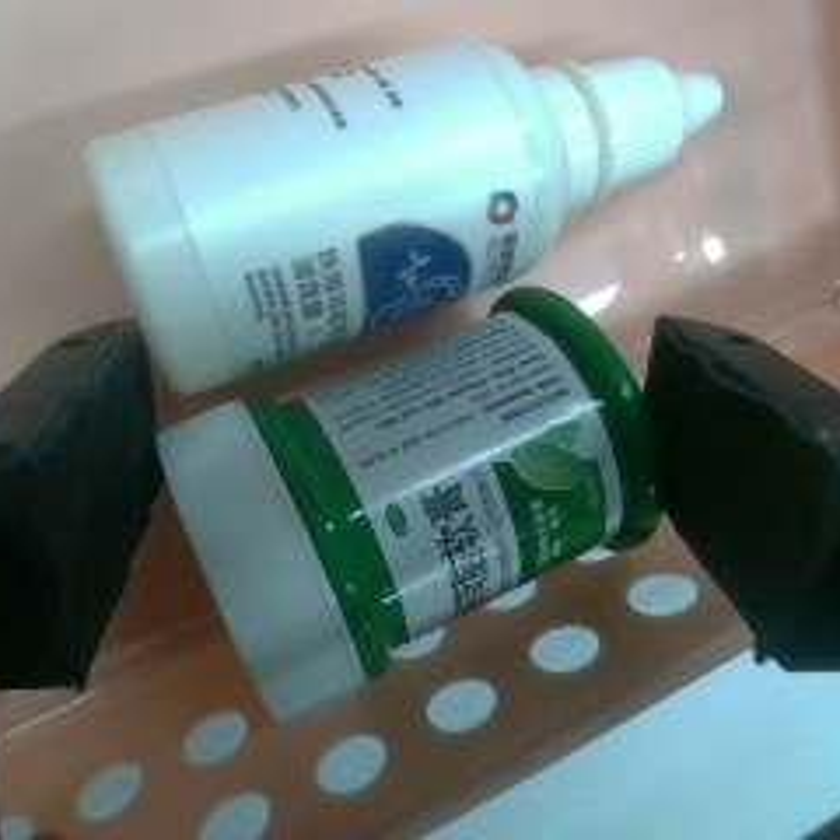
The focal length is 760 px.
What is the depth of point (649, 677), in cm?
9.0
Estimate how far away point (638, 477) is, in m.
0.085
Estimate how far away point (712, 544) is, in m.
0.080
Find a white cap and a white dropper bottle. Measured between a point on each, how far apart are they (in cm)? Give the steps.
White cap: pixel (267, 565), depth ≈ 8.1 cm
White dropper bottle: pixel (372, 201), depth ≈ 8.2 cm
Gap across the image ≈ 4.1 cm
Depth gap = 8.2 − 8.1 = 0.1 cm
Distance = √(gap across the image² + depth gap²) = √(4.1² + 0.1²) = 4.1 cm
